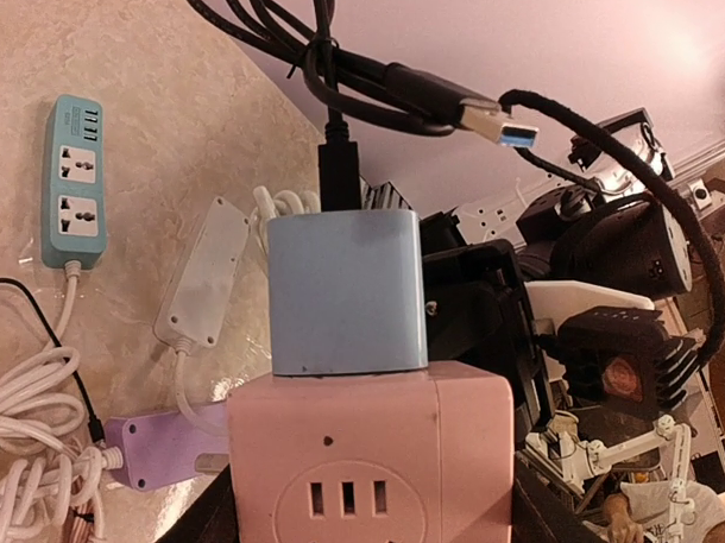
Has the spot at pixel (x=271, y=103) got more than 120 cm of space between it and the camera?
No
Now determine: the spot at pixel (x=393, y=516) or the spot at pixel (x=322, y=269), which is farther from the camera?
The spot at pixel (x=322, y=269)
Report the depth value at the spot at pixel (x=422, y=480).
Roughly 7.5 cm
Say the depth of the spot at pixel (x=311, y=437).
Roughly 7.6 cm
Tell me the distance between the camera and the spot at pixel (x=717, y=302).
Roughly 10.0 cm
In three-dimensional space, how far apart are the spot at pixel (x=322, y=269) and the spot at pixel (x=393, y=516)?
Roughly 5.7 cm
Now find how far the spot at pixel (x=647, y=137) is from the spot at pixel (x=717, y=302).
Roughly 37.8 cm
